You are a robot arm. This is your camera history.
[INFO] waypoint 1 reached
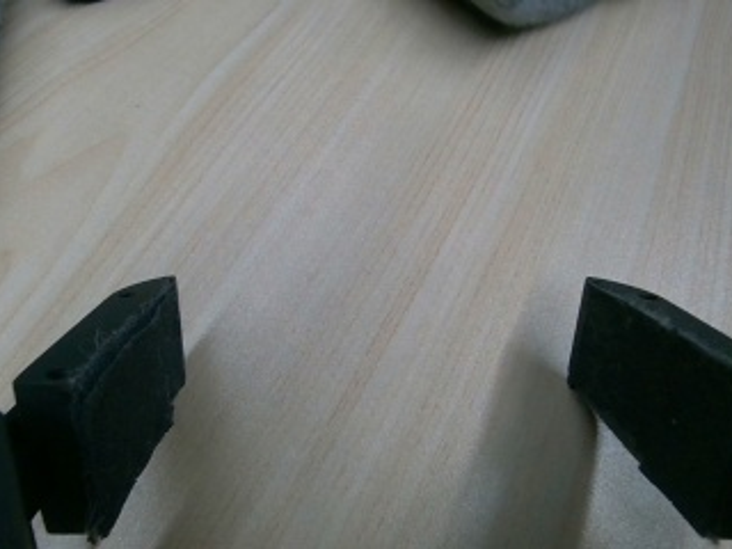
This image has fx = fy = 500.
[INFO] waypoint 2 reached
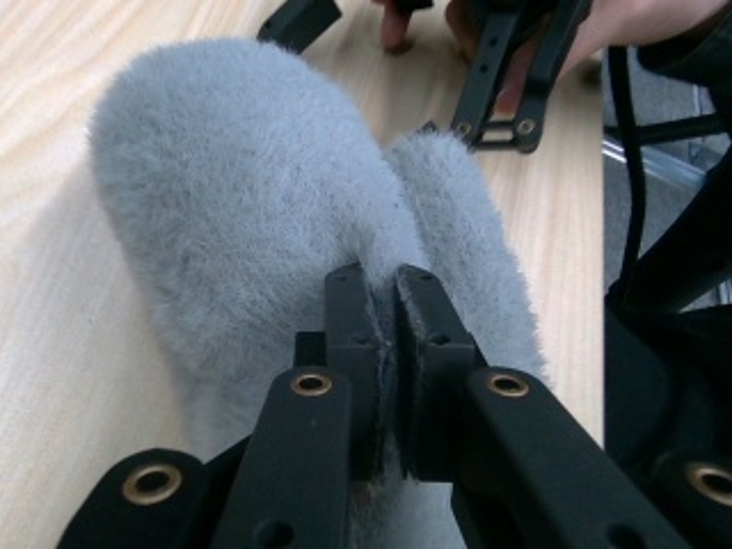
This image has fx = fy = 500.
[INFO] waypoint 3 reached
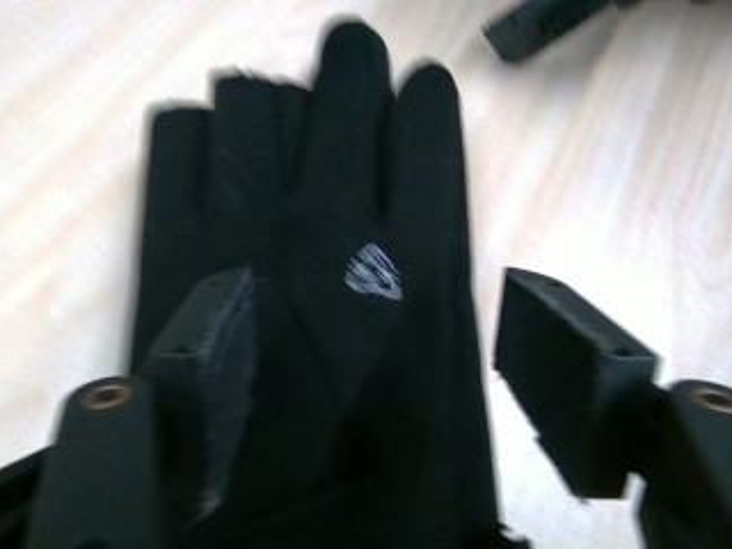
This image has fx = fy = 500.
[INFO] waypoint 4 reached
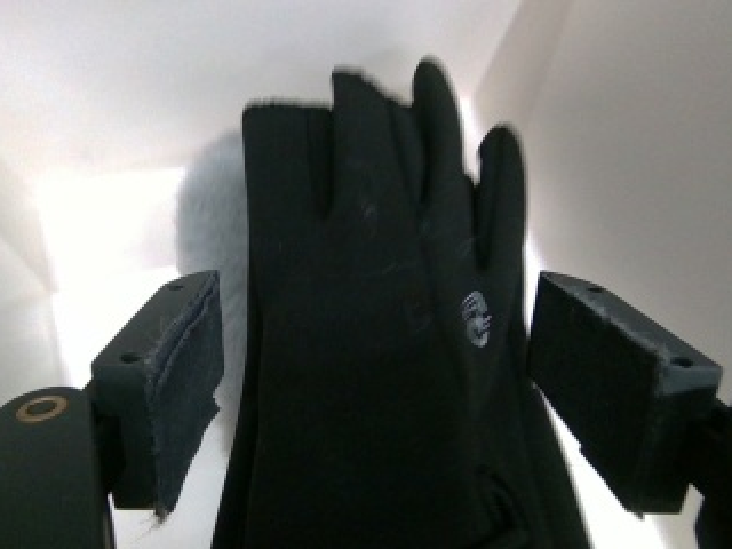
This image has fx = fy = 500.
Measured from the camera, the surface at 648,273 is 0.238 m away.
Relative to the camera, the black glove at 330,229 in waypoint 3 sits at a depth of 0.146 m.
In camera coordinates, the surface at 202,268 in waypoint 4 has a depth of 0.215 m.
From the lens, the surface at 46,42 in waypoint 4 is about 0.154 m away.
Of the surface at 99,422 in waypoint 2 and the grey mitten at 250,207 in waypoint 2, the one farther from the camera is the surface at 99,422 in waypoint 2.
